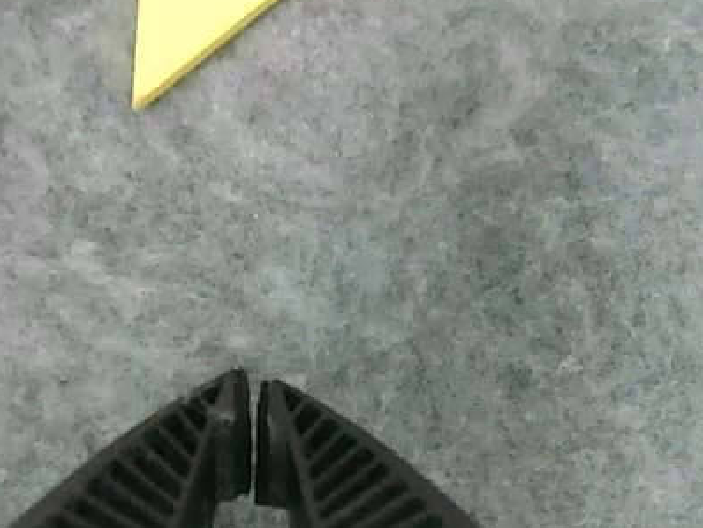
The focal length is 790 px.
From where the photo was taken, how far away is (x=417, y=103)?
5.99 inches

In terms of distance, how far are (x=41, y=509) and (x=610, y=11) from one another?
141 millimetres

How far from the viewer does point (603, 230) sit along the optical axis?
16.3cm

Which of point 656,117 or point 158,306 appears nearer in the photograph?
point 158,306

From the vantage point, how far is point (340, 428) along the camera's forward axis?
0.380 feet

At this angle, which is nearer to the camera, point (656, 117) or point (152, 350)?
point (152, 350)

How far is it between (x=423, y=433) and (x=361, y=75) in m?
0.068

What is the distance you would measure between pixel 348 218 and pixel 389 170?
12 mm

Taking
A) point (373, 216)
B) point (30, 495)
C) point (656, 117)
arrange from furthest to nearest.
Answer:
1. point (656, 117)
2. point (373, 216)
3. point (30, 495)

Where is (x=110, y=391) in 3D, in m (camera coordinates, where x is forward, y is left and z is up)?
(0.131, 0.040, -0.021)

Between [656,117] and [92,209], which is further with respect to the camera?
[656,117]

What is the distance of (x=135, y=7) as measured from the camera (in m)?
0.136

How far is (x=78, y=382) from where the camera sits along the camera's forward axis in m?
0.129

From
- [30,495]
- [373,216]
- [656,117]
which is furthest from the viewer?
[656,117]

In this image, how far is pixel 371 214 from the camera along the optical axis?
0.484 ft

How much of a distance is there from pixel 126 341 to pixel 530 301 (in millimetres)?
77

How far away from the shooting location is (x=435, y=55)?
0.154 metres

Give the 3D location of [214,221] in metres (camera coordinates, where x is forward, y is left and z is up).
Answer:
(0.138, 0.024, 0.007)

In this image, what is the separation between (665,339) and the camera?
0.543 feet

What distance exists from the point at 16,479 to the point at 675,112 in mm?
145

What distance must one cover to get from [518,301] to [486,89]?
42 millimetres

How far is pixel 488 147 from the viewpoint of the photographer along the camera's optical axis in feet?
0.512

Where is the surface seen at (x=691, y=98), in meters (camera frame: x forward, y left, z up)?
(0.171, -0.071, 0.035)
